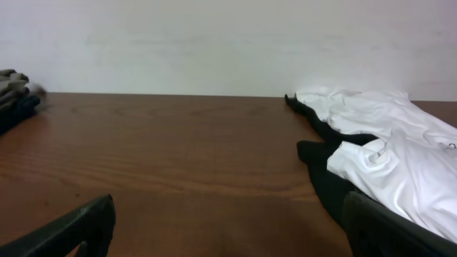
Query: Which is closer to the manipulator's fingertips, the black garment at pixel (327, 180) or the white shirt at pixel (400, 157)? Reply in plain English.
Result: Considering the black garment at pixel (327, 180) and the white shirt at pixel (400, 157), the one nearest the gripper tips turns out to be the black garment.
